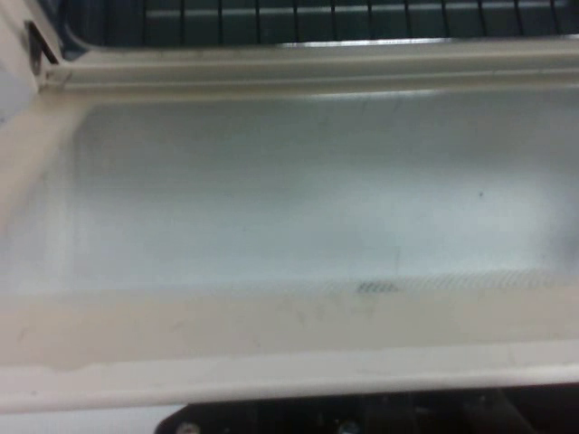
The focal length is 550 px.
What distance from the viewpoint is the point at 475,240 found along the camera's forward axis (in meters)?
0.331

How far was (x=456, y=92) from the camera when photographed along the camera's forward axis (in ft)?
1.187

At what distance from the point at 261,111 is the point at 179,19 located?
0.086 m

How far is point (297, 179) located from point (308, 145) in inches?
0.97

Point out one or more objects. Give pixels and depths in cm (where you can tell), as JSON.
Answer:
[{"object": "rack", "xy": [317, 18], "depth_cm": 37.3}, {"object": "door glass", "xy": [289, 190]}]

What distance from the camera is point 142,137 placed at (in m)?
0.348

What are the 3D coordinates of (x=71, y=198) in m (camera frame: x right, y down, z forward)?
(-0.133, -0.011, 0.335)

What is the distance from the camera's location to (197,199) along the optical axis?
1.104 feet

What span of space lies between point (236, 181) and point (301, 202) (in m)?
0.043

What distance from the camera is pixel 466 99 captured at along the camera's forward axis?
360 mm

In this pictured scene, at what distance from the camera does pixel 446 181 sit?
1.124 ft

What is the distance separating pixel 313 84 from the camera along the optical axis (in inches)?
13.97

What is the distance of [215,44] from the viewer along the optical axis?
36.5 cm

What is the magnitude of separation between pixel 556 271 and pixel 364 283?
11.4 centimetres

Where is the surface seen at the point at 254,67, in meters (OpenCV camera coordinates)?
(-0.022, -0.091, 0.333)
